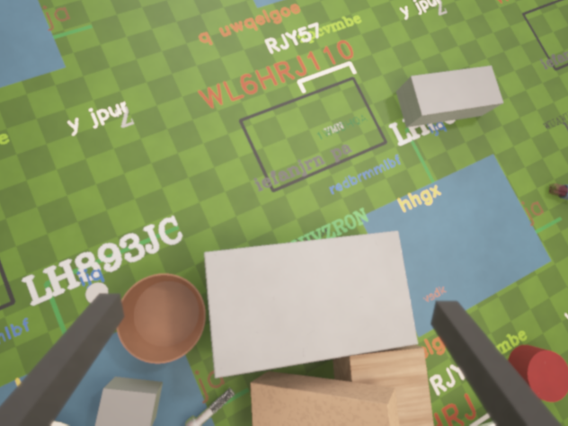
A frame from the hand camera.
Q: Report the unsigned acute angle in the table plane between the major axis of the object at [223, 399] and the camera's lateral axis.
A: About 40°.
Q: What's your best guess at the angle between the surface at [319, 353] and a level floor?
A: About 0°.
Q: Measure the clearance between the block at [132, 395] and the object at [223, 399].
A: About 3 cm.
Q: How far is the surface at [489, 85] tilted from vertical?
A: About 90°.
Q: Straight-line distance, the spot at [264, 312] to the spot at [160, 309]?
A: About 11 cm.
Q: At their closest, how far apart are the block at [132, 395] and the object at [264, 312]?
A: About 5 cm.
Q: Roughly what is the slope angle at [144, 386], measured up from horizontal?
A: About 90°.
